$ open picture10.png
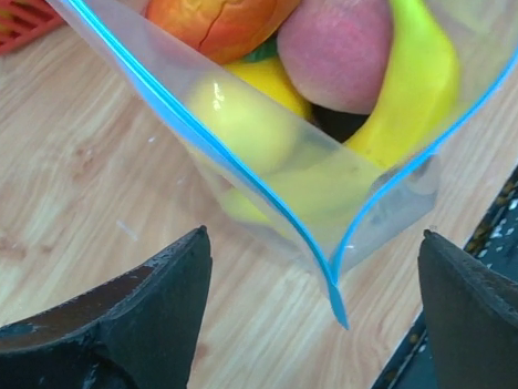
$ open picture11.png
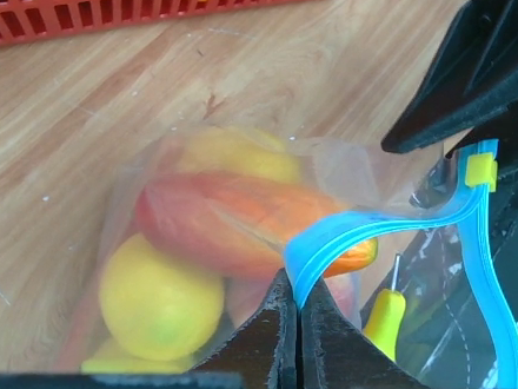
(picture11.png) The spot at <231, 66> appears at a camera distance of 17 inches.
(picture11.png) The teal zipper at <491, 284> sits 7 inches from the camera.
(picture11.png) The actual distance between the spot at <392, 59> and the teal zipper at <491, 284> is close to 13 inches.
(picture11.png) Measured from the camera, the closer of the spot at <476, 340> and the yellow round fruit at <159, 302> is the yellow round fruit at <159, 302>.
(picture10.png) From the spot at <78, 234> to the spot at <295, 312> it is 7 inches.
